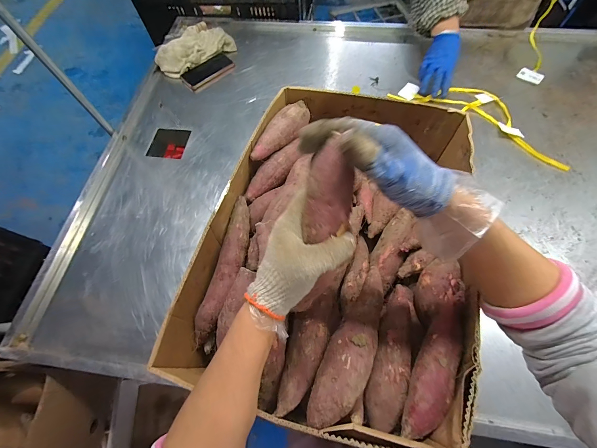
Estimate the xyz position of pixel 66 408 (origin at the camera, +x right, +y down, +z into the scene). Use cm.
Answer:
(-47.0, 37.3, 55.4)

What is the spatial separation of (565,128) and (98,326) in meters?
1.20

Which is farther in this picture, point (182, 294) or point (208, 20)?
point (208, 20)

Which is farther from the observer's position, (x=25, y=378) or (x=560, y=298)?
(x=25, y=378)

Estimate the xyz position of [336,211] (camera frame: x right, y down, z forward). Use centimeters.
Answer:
(3.4, -1.1, 24.7)

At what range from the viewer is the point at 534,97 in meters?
0.75

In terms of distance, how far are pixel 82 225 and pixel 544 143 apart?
1.16 m

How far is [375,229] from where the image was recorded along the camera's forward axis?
52.1cm

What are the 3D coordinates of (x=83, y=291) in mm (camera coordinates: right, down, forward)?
(-452, 142, 577)

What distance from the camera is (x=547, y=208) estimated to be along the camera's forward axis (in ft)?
2.02

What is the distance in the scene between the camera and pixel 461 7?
675mm

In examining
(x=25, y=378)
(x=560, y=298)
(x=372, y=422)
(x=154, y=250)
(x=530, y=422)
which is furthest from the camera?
(x=25, y=378)

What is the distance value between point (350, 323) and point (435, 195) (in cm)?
20.5

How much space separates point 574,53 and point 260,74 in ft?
3.04

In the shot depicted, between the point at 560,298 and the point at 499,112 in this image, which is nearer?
the point at 560,298

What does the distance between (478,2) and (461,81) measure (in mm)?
203

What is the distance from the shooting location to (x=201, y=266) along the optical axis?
1.333 feet

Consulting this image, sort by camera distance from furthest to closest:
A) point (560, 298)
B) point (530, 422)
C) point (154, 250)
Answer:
point (154, 250) > point (530, 422) > point (560, 298)

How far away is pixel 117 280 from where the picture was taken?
581 millimetres

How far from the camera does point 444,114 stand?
487 mm

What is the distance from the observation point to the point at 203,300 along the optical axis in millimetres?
416

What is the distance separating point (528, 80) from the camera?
77.6 centimetres

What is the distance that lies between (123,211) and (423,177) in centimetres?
68.2
